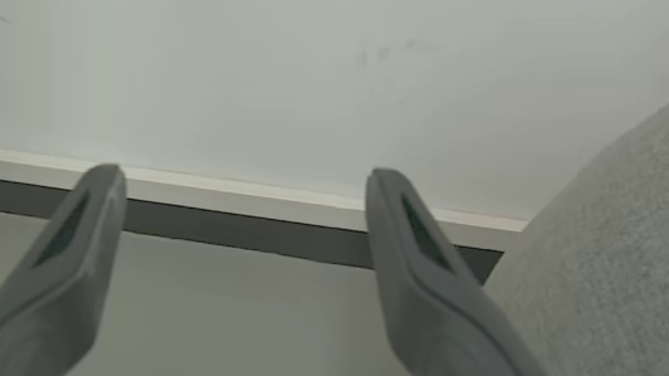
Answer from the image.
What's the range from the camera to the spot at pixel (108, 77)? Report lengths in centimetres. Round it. About 45 centimetres.
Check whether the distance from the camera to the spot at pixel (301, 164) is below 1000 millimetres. Yes.
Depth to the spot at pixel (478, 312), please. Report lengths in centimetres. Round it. About 8 centimetres.
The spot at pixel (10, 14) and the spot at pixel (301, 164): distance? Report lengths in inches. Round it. About 10 inches.
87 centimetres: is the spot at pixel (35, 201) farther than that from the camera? No.
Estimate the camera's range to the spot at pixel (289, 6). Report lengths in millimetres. About 412 millimetres.
